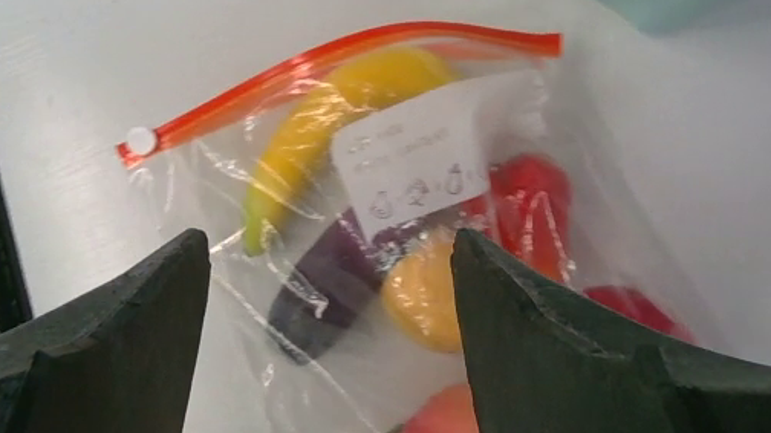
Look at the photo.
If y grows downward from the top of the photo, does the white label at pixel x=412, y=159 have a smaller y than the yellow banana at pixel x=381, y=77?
No.
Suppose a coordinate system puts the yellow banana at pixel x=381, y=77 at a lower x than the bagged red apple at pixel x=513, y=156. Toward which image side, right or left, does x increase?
Right.
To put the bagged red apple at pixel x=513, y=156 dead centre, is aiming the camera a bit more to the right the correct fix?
Yes.
